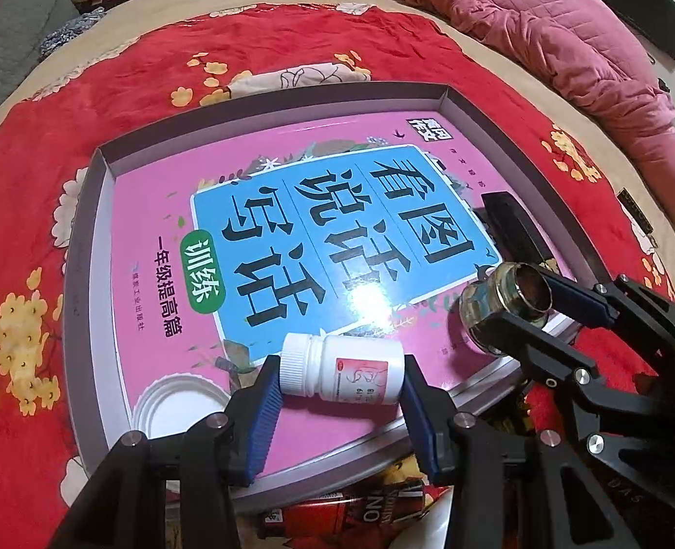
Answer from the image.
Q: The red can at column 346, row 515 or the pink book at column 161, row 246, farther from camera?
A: The pink book
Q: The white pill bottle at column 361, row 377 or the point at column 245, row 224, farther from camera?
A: The point at column 245, row 224
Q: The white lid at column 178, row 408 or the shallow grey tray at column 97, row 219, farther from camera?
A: The shallow grey tray
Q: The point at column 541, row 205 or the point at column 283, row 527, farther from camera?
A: The point at column 541, row 205
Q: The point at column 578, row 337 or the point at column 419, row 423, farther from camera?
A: The point at column 578, row 337
